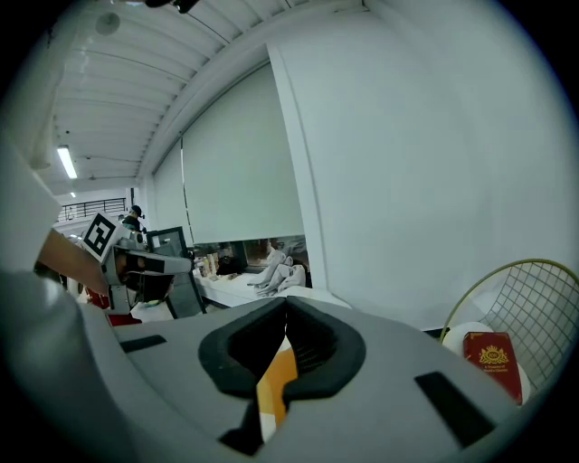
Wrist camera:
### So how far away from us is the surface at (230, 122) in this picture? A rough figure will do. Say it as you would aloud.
forty-four inches

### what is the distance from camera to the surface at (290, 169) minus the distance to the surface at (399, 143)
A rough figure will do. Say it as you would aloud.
eighteen inches

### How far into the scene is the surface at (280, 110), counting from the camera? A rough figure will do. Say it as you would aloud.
thirty-five inches

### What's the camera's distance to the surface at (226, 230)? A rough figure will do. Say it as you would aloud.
fifty-three inches

